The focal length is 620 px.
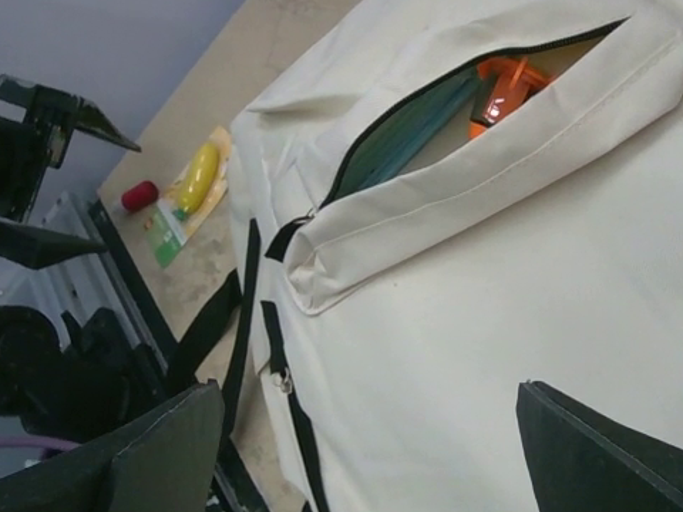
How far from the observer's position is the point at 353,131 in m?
0.293

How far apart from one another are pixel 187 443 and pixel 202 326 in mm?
382

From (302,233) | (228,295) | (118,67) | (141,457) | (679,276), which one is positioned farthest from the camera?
(118,67)

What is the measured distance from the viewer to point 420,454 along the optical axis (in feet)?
0.941

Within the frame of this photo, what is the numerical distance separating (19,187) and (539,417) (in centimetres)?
44.9

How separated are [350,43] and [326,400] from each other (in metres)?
0.233

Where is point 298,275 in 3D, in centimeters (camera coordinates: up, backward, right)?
(-1.0, -34.4, -2.3)

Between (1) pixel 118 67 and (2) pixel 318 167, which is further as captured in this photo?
(1) pixel 118 67

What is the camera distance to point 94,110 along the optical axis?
51.1cm

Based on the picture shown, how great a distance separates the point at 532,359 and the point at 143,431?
200mm

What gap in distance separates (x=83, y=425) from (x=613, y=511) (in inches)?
17.99

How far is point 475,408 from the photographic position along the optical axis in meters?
0.275

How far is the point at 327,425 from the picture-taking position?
33.1 cm

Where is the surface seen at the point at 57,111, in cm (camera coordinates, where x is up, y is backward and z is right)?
(11.3, -48.9, -22.0)

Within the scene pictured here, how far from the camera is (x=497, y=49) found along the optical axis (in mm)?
260

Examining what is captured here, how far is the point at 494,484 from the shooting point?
0.853 ft

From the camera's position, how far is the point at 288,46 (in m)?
0.589

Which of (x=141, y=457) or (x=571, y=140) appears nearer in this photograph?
(x=141, y=457)

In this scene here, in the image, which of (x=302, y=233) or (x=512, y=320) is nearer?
(x=512, y=320)

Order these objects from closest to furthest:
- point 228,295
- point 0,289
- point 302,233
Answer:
point 302,233, point 228,295, point 0,289

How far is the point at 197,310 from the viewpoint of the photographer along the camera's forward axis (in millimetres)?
530

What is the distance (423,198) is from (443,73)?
2.23 inches

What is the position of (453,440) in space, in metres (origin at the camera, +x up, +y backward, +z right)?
(-0.083, -0.277, 0.050)
